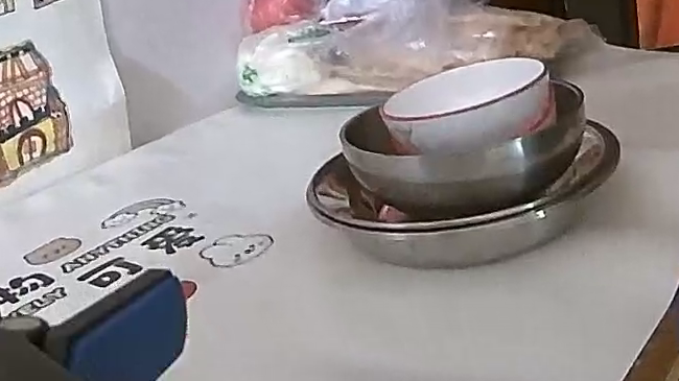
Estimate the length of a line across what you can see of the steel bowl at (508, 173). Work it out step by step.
Actual span ≈ 11.3 cm
Opposite edges: (353, 172), (581, 137)
Span in pixels = √((581 − 353)² + (172 − 137)²) = 231 px
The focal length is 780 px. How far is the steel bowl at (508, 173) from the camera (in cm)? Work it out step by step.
Depth = focal length × actual span ÷ span in pixels = 780 × 11.3 ÷ 231 = 38.2 cm
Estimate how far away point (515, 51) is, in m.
0.625
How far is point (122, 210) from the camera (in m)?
0.505
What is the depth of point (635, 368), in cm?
26.9
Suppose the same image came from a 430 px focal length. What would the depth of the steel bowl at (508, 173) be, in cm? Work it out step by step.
Depth = focal length × actual span ÷ span in pixels = 430 × 11.3 ÷ 231 = 21.0 cm
